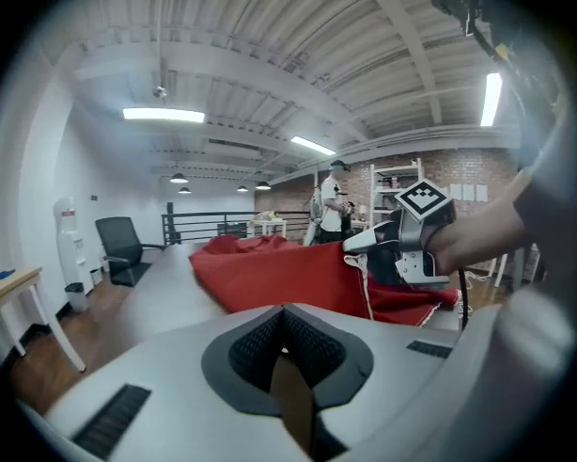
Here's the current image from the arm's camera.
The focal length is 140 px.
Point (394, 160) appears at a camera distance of 2.64m.
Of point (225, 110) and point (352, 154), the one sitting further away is point (352, 154).
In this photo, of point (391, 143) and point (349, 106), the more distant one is point (391, 143).
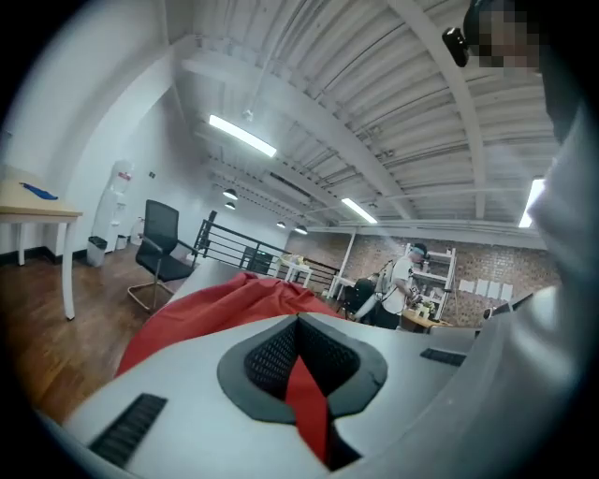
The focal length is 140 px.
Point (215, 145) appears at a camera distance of 3.17m.
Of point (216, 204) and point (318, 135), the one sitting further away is point (216, 204).
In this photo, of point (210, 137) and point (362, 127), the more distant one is point (210, 137).
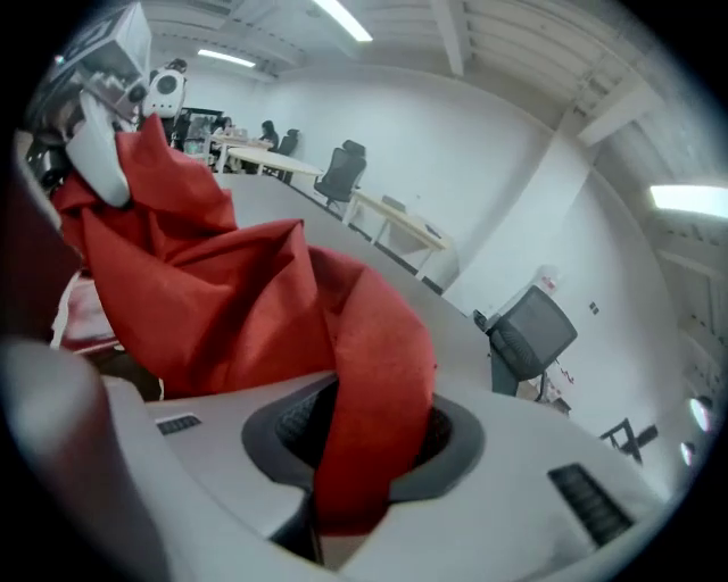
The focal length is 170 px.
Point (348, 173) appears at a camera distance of 2.23m.
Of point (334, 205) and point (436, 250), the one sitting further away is point (334, 205).
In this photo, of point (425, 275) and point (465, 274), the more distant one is point (425, 275).
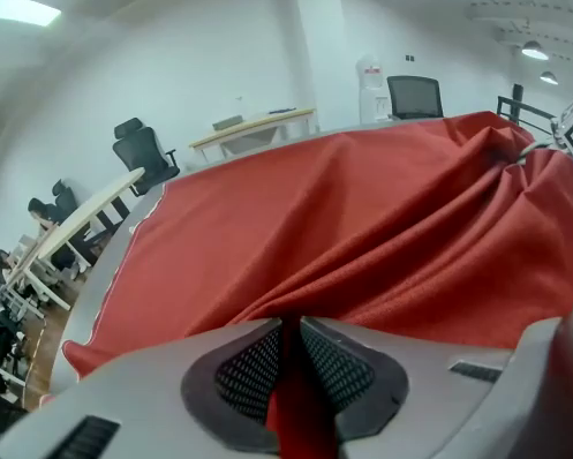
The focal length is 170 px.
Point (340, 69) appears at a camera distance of 1.62m.
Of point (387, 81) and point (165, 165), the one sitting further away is point (165, 165).
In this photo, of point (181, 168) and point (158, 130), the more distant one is point (181, 168).
